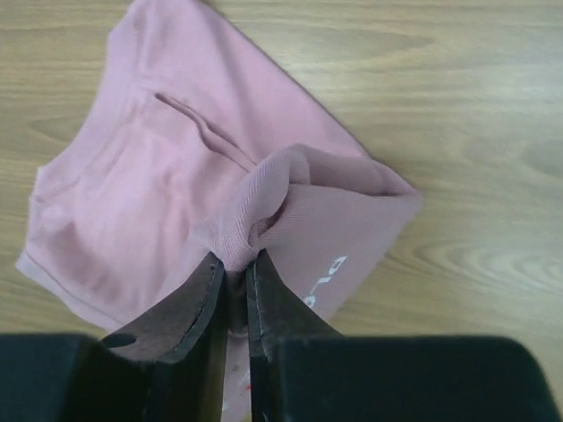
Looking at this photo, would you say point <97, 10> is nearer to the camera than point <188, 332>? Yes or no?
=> No.
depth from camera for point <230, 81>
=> About 319 mm.
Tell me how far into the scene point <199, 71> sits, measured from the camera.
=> Point <199, 71> sits about 323 mm away.
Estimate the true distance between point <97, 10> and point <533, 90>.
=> Best guess: 311 mm.
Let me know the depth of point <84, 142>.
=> 361 mm from the camera.
